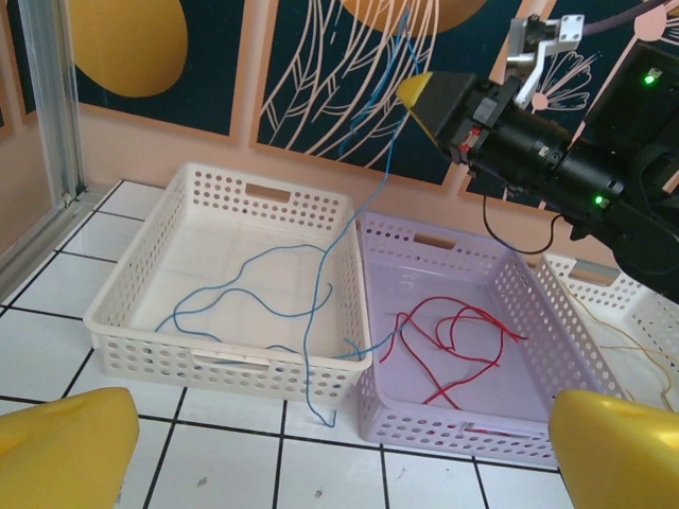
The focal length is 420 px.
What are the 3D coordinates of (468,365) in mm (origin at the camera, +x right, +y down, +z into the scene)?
(166, 137, 530)

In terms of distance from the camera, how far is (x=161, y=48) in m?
0.563

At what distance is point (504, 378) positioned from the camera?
1.733 feet

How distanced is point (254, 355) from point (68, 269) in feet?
0.933

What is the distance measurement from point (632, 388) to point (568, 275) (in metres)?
0.186

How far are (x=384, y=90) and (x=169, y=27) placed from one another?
302mm

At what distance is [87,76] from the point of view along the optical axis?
582 millimetres

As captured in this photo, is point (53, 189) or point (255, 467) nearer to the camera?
point (255, 467)

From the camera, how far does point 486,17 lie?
1.811 feet

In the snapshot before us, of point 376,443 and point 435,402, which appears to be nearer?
point 376,443

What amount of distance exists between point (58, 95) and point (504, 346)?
706 mm

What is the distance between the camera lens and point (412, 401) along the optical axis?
18.25 inches

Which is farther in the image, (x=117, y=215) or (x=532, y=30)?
(x=117, y=215)

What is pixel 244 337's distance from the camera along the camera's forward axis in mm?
476

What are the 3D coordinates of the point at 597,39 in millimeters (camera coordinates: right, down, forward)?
(358, -299, 571)

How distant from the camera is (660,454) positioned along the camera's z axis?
65mm

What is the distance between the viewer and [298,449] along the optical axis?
39.0 centimetres

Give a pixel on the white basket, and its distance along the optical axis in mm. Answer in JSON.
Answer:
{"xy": [211, 360], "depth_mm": 387}
